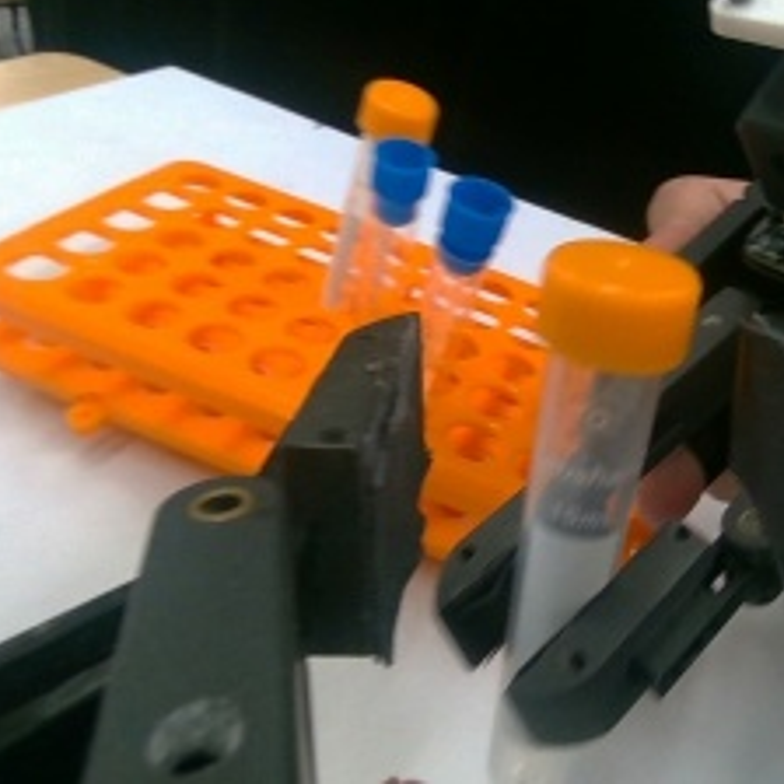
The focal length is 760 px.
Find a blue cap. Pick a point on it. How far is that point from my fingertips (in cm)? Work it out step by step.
Where the fingertips would meet: at (570, 377), depth ≈ 11.2 cm
Blue cap: at (404, 159), depth ≈ 19.8 cm
Ahead = object depth - fingertip depth = 19.8 - 11.2 = 8.6 cm
Right of the fingertips ≈ -3.6 cm
Down from the fingertips ≈ -5.5 cm
Distance = √(ahead² + right² + down²) = √(8.6² + (-3.6)² + (-5.5)²) = 10.8 cm
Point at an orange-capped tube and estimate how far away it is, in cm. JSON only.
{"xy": [621, 288], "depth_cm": 9.5}
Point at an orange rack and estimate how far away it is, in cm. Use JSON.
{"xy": [162, 320], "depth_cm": 25.0}
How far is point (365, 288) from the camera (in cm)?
23.0
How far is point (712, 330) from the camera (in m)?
0.161
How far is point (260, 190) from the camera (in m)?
0.328
